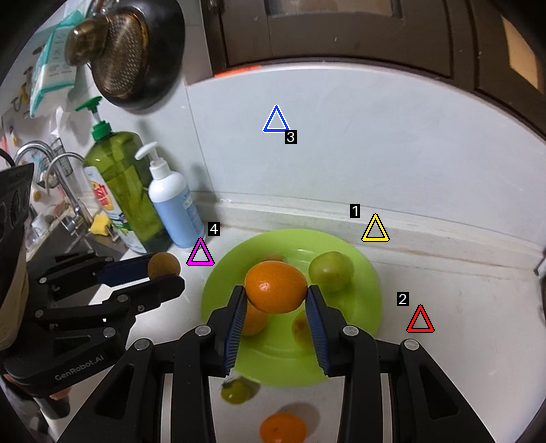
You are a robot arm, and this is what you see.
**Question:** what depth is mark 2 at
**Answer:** 8.1 inches.

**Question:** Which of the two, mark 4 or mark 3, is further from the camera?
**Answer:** Mark 4.

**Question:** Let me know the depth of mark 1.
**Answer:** 10.9 inches.

